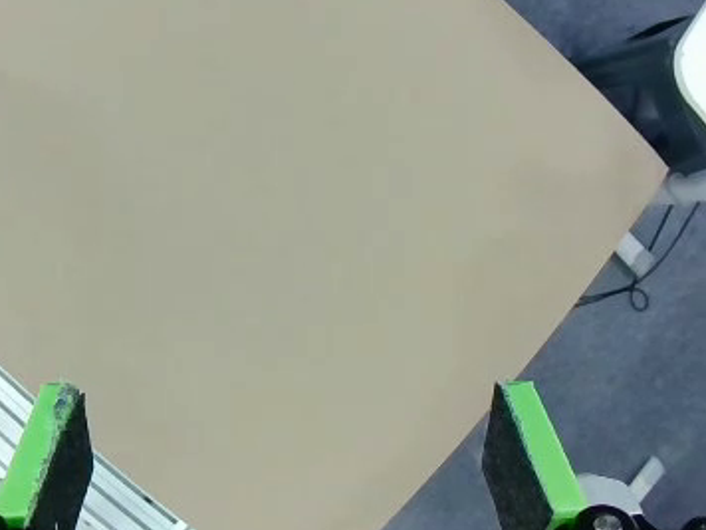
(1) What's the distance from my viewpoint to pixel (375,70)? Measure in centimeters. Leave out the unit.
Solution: 66.4
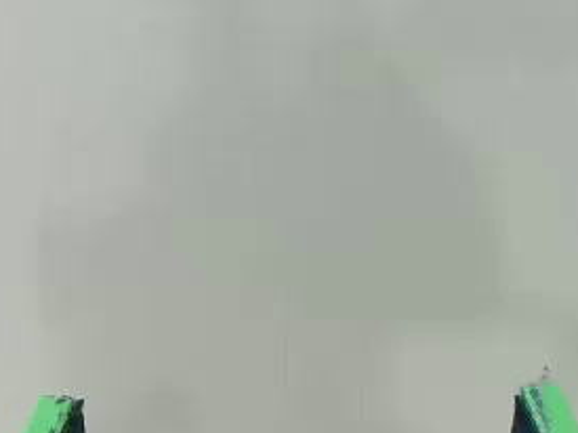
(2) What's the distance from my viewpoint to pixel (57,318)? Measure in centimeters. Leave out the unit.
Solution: 26.5
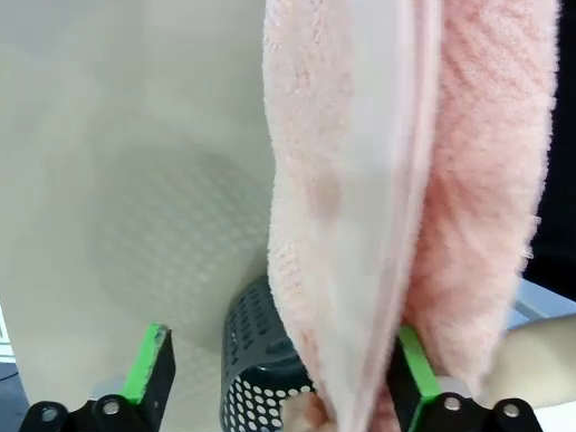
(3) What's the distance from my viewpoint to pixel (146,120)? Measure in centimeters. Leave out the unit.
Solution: 48.0
